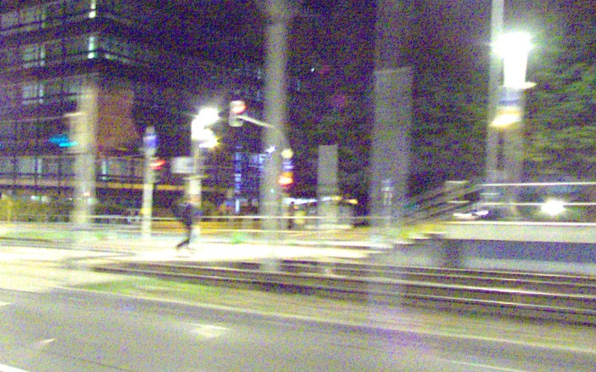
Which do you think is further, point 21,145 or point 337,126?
point 21,145

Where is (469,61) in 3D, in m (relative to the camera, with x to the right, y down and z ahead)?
(9.10, -6.65, 38.48)

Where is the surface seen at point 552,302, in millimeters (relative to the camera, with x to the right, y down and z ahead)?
(3589, 1649, 10372)

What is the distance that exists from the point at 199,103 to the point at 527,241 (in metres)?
64.5

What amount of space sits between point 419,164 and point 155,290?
135ft

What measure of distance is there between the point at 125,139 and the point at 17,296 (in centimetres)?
5432

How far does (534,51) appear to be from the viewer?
104ft

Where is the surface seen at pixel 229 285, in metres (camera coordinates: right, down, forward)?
(-1.22, 1.71, 11.54)

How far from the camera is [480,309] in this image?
371 inches

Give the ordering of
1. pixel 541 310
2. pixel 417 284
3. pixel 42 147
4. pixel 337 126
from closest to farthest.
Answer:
pixel 541 310 → pixel 417 284 → pixel 337 126 → pixel 42 147

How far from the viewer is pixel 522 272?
14.1 metres

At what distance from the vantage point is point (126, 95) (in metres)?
63.6

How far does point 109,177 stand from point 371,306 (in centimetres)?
5372

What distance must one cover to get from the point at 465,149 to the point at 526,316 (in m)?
30.9

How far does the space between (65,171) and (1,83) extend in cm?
1427

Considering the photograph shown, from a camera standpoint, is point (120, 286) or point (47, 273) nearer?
point (120, 286)

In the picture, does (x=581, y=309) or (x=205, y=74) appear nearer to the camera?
(x=581, y=309)

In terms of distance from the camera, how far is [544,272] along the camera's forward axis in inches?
597

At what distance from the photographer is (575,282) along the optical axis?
44.7ft

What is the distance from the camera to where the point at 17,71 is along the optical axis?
64.3m

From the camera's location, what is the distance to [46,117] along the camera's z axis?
6281 cm

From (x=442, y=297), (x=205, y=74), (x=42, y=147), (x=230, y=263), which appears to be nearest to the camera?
(x=442, y=297)

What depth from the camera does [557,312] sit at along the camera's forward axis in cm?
891
